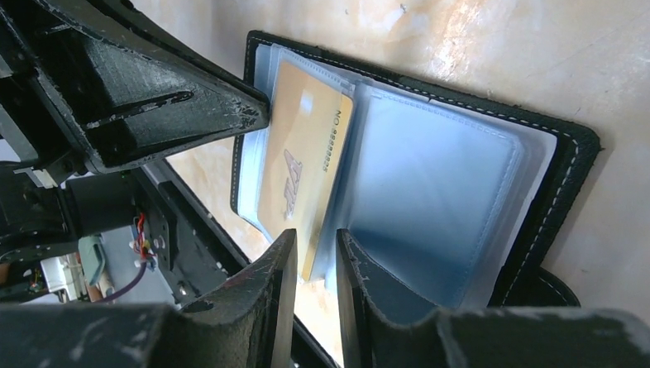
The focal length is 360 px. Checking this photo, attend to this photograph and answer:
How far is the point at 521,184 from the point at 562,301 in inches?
1.35

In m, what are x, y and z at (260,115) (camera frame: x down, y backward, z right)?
(-0.032, -0.166, -0.030)

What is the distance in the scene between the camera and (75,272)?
46.22 inches

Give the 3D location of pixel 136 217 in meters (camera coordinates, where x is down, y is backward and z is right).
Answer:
(0.036, -0.384, -0.204)

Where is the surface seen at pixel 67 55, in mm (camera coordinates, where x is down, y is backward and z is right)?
(-54, -149, -108)

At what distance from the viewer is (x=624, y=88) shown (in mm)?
80

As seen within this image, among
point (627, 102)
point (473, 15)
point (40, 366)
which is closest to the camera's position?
point (40, 366)

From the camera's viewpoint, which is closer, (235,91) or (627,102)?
(627,102)

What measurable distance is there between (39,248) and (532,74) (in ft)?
1.29

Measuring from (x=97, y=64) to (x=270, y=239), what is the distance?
110mm

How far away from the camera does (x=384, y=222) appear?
0.13m

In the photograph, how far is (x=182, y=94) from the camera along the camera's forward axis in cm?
15.9

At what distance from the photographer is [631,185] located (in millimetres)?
83

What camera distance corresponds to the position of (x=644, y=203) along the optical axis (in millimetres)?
82

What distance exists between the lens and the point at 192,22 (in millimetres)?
230

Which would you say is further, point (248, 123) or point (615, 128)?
point (248, 123)

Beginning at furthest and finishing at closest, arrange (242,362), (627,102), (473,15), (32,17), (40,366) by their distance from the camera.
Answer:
(32,17) > (473,15) > (627,102) > (242,362) > (40,366)

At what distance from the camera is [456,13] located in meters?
0.10

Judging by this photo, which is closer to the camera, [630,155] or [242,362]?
[242,362]

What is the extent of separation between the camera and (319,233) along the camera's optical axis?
0.15m

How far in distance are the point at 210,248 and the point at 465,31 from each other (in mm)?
255

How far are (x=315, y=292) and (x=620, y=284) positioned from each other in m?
0.14

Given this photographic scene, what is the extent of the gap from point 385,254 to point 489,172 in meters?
0.05
